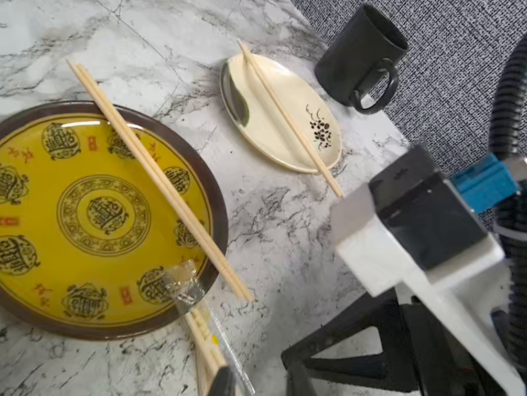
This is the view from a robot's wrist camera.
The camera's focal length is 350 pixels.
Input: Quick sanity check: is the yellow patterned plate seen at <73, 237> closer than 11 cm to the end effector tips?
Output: no
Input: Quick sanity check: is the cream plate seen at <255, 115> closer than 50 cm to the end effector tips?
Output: yes
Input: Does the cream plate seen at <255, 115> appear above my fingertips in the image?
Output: yes
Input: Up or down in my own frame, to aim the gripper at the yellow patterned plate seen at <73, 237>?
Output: down
